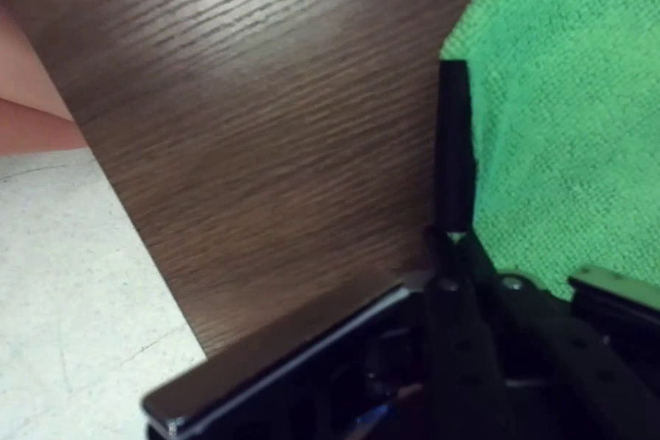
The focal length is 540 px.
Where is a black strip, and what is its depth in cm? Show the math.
Position in the image: (455, 146)
Endpoints: (455, 60), (455, 233)
Size in pixels = 233 - 60 = 173 px
Real size ~ 5.4 cm
Distance = focal length * real size / size in pixels = 540 * 5.4 / 173 = 16.9 cm
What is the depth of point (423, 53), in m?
0.186
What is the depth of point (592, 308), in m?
0.127
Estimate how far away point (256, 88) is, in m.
0.194
